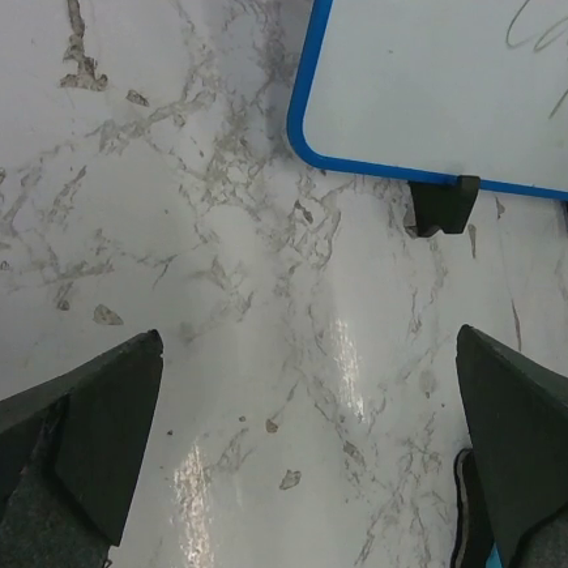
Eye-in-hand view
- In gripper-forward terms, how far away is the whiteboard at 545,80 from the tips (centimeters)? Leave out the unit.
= 16.7
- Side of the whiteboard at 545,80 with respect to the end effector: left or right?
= right
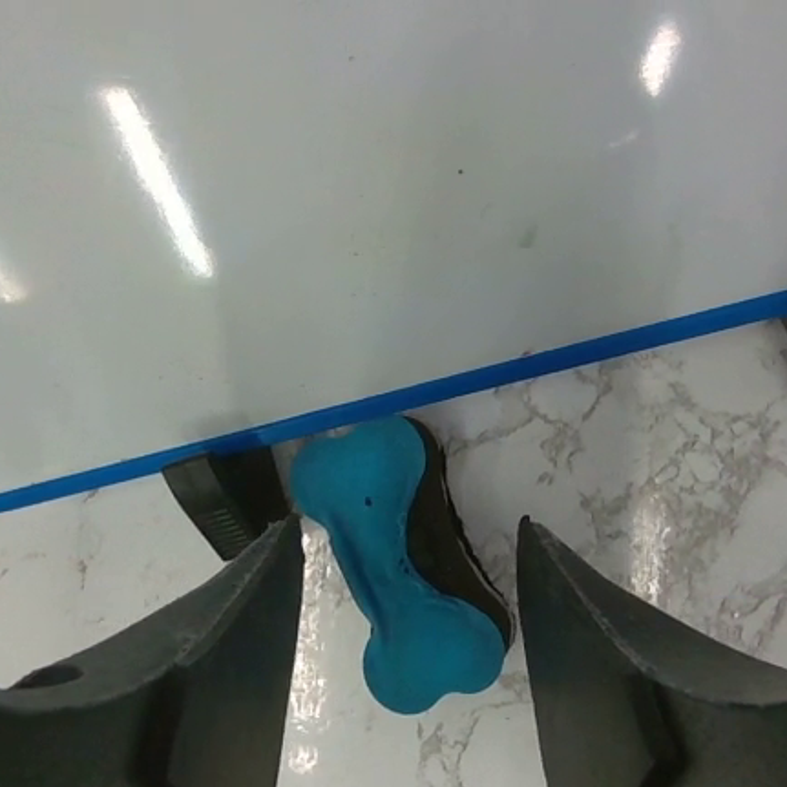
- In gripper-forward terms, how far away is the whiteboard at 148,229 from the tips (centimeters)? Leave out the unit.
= 10.7
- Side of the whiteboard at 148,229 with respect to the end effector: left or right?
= left
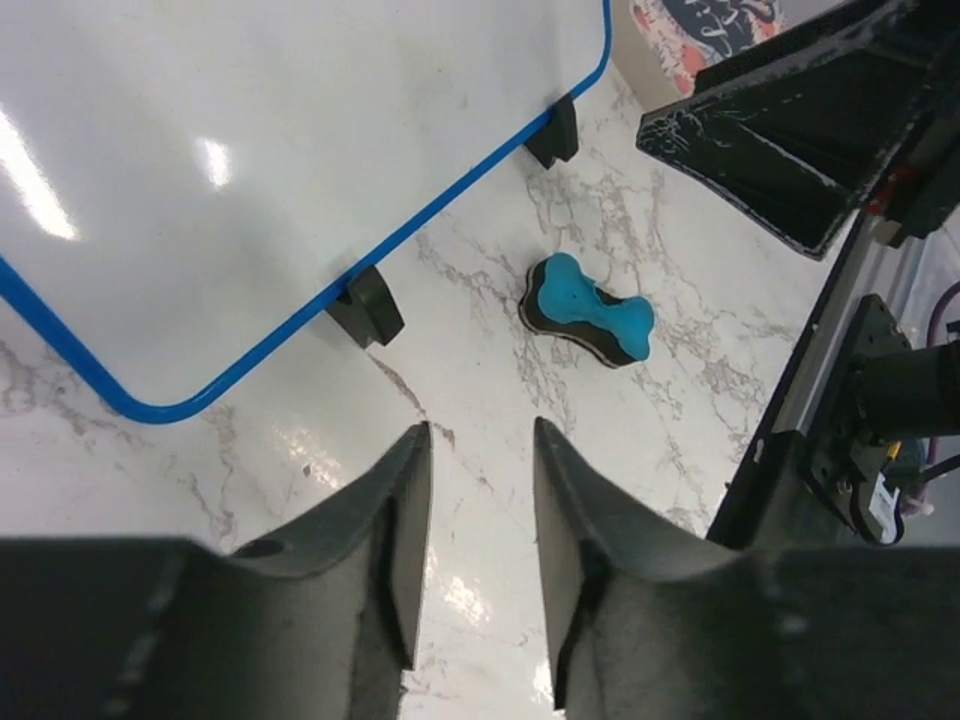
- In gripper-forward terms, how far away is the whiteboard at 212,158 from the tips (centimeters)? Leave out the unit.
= 8.8
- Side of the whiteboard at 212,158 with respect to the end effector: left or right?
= left
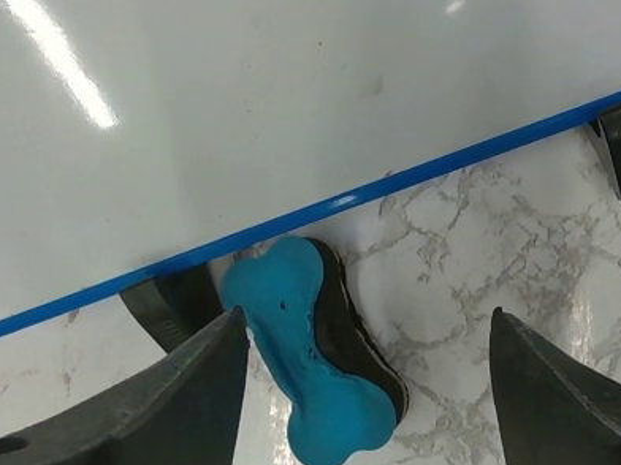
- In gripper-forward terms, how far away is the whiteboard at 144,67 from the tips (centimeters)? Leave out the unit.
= 12.2
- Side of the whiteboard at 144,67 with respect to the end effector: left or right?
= left
